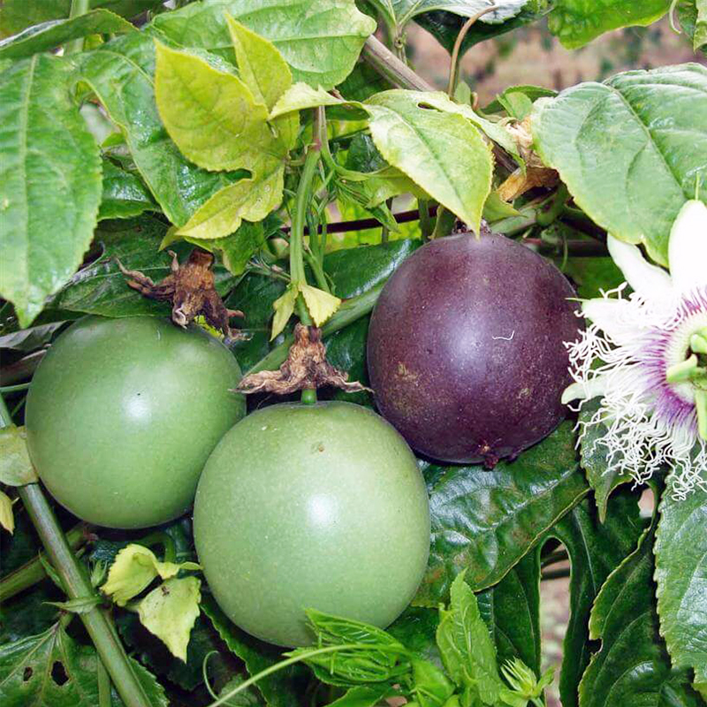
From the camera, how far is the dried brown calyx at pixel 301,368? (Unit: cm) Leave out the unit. 34.9
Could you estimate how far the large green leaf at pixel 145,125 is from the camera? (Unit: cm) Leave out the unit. 32.2
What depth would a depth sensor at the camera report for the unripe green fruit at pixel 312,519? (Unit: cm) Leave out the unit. 32.1
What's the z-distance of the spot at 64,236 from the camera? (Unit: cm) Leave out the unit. 29.8
